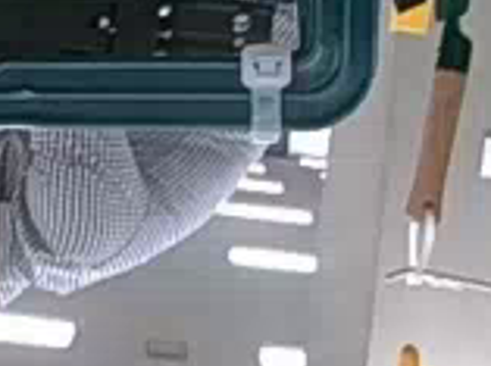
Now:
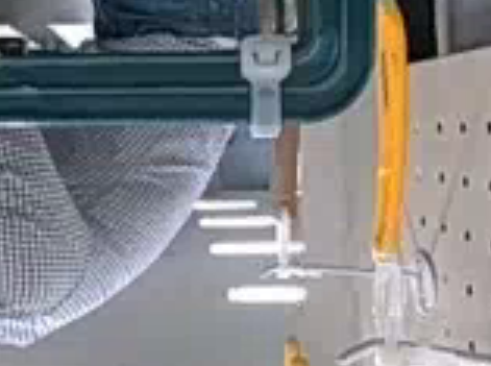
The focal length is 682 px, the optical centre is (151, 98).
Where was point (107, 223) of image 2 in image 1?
[164, 183]
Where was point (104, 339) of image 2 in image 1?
[108, 284]
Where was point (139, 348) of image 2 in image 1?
[140, 297]
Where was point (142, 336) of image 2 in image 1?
[145, 286]
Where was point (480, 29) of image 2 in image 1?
out of view
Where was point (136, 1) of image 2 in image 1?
out of view
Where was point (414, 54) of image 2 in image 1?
out of view
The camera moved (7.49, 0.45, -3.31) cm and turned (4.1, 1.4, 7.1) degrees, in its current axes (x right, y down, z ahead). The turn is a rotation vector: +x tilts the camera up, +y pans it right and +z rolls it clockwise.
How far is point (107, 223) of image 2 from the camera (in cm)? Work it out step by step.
In image 1: (164, 183)
Lens distortion: small
With the camera's turn undone = (164, 183) rotated by (-4.1, -1.4, -7.1) degrees = (161, 232)
Parallax in x = 161 - 107 = 54 px
Pixels from centre = 161 - 151 = 10 px
Depth = (focal length × move right - pixels from centre × move ahead) / parallax = (682 × 7.49 - 10 × (-3.31)) / 54 = (5108.18 - (-33.1)) / 54 = 5141.28 / 54 = 95.2 cm
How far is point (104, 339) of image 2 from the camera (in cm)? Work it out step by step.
In image 1: (108, 284)
Lens distortion: small
With the camera's turn undone = (108, 284) rotated by (-4.1, -1.4, -7.1) degrees = (117, 343)
Parallax in x = 117 - 104 = 13 px
Pixels from centre = 117 - 151 = -34 px
Depth = (focal length × move right - pixels from centre × move ahead) / parallax = (682 × 7.49 - (-34) × (-3.31)) / 13 = (5108.18 - 112.54) / 13 = 4995.64 / 13 = 384.3 cm
